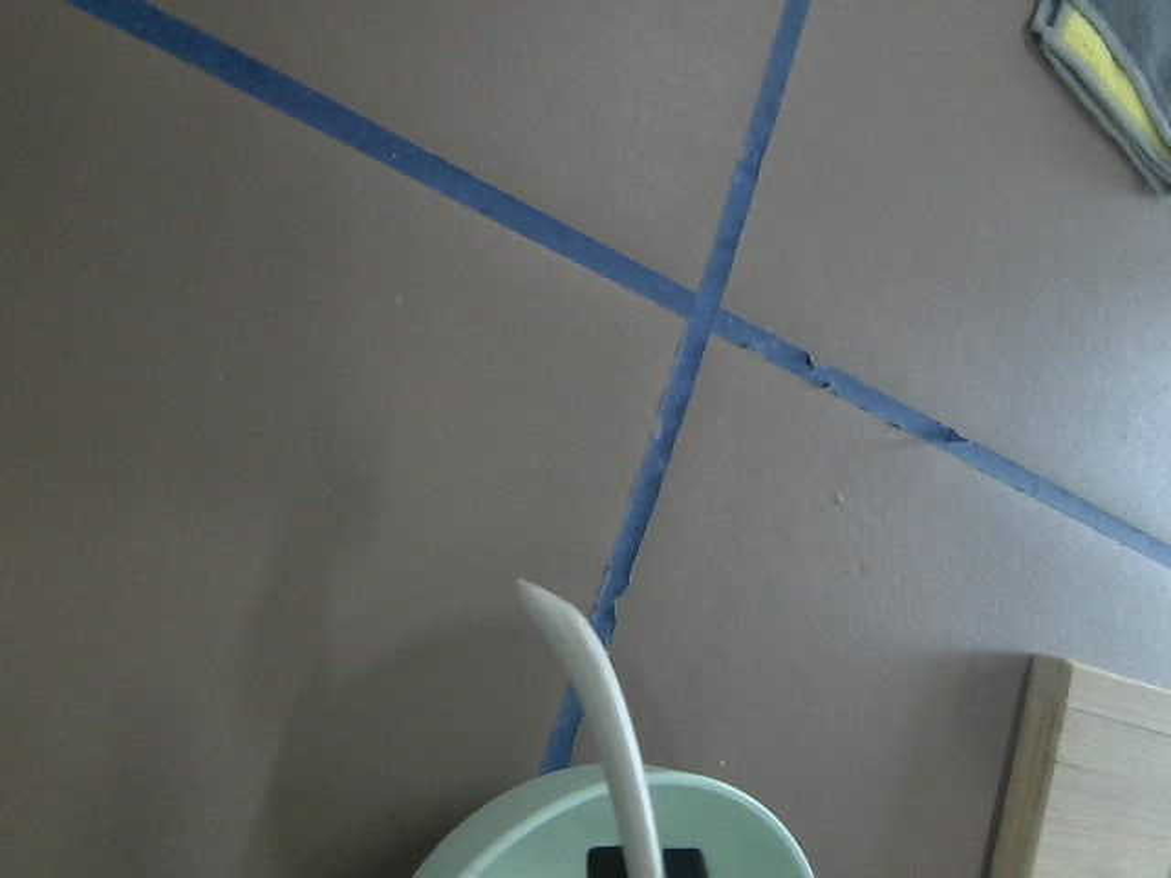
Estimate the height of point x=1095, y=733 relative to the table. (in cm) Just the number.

1.6

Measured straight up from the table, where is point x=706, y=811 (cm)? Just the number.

4.7

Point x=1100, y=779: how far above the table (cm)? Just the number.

1.7

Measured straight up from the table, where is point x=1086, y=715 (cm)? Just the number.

1.6

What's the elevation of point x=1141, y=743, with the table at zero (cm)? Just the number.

1.7

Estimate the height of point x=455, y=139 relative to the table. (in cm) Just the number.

0.0

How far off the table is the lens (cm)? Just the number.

24.5

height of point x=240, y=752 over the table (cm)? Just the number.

0.0

